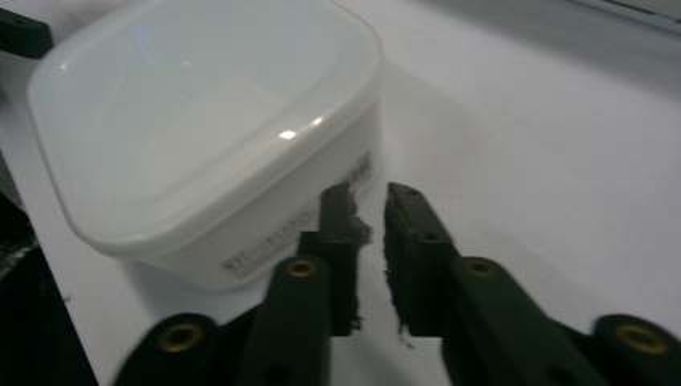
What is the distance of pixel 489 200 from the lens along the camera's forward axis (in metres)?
0.154

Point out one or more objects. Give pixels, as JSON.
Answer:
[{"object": "box", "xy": [201, 129]}]

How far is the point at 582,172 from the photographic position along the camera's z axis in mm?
152

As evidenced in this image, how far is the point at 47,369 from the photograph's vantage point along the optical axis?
0.173 m

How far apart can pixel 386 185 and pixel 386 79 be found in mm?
70

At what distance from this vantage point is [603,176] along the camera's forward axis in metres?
0.150

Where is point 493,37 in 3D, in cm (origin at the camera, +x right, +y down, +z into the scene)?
(8.9, -8.9, 20.0)

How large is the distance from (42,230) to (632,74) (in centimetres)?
31.5

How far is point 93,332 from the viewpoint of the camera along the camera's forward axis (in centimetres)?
15.2

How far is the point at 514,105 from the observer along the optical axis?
175 millimetres

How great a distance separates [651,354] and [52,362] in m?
0.234

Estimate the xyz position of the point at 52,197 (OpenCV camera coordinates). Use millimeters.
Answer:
(-164, 3, 197)

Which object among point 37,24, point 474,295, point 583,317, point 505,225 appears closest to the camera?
point 474,295

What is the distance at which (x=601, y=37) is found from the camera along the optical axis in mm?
187

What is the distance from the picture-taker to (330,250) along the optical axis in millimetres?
80

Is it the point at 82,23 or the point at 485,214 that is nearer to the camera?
the point at 485,214

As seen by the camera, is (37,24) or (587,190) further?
(37,24)

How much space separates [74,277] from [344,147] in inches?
5.79
